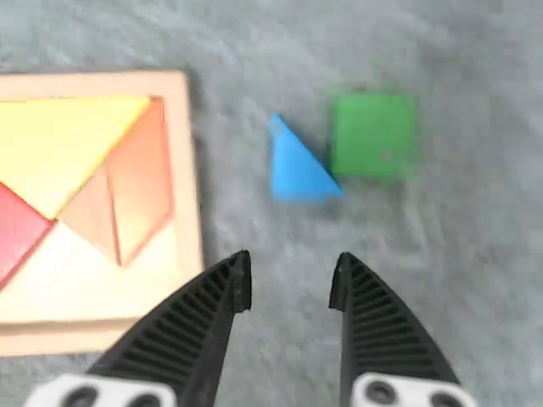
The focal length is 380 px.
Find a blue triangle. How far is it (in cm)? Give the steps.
Pixel: (300, 178)
Edge pixels: (271, 188), (311, 154)
Size in pixels = sqrt((311 - 271)^2 + (188 - 154)^2) = 52 px
True size ≈ 2.4 cm
Depth = focal length * true size / size in pixels = 380 * 2.4 / 52 = 17.5 cm
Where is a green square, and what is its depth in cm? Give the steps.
Pixel: (374, 126)
Edge pixels: (332, 134), (415, 137)
Size in pixels = sqrt((415 - 332)^2 + (137 - 134)^2) = 83 px
True size ≈ 3.7 cm
Depth = focal length * true size / size in pixels = 380 * 3.7 / 83 = 16.9 cm
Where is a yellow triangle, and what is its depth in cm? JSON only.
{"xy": [55, 140], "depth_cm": 17.0}
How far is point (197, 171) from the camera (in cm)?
18.1
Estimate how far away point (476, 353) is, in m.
0.20
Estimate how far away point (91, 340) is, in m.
0.19
